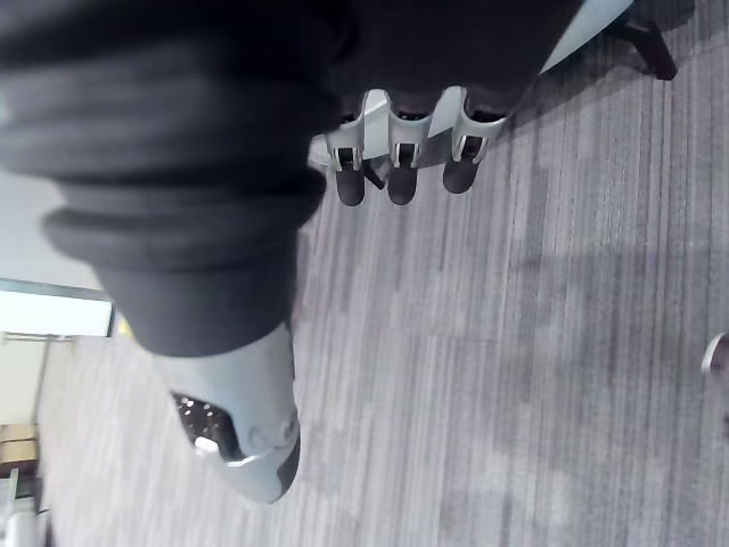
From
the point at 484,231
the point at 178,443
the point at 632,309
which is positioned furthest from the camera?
the point at 178,443

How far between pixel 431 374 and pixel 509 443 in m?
0.200

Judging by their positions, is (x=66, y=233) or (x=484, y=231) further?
(x=484, y=231)

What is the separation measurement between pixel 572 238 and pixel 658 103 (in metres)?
0.250

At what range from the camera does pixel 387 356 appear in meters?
0.852

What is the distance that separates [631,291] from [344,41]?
2.103ft

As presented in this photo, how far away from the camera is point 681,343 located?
0.473 metres

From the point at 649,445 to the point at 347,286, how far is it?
0.732m

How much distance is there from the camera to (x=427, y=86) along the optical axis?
72mm

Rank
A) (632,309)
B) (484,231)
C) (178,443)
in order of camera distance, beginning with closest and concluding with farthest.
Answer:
(632,309) < (484,231) < (178,443)

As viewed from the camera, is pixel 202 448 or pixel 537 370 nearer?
pixel 202 448

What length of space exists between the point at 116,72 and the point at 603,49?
88.2 centimetres

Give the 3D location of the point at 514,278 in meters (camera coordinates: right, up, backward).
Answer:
(0.309, 0.016, -0.668)

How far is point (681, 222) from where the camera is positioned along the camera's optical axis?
50.2 cm

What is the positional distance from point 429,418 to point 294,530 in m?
0.542

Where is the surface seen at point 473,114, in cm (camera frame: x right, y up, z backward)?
(4.2, 6.1, -12.2)

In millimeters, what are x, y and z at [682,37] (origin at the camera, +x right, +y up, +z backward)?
(536, 410, -542)

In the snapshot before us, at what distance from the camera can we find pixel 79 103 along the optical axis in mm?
38

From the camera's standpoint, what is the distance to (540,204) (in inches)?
26.03

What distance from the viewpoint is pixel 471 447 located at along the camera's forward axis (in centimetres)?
65.4

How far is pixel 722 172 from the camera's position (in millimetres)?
477

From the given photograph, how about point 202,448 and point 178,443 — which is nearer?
point 202,448

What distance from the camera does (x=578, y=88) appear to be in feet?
2.155
